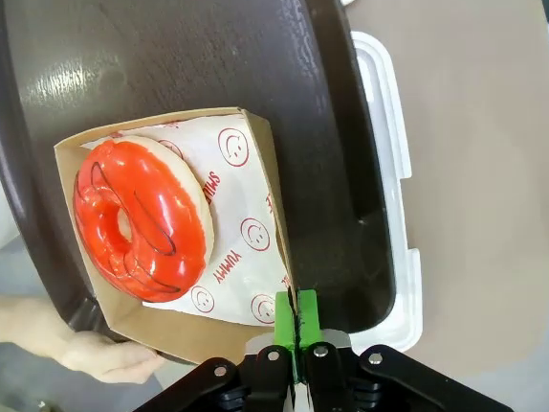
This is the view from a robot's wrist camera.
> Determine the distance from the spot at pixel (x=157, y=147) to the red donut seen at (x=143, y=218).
3.4 cm
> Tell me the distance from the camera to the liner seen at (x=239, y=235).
17.6 cm
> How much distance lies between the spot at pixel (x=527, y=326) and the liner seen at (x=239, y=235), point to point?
59.1 cm
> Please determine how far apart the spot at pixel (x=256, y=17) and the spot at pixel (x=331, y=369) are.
16.2 cm
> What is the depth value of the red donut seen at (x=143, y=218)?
15.2 cm
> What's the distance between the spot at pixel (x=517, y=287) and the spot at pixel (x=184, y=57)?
56.5 cm
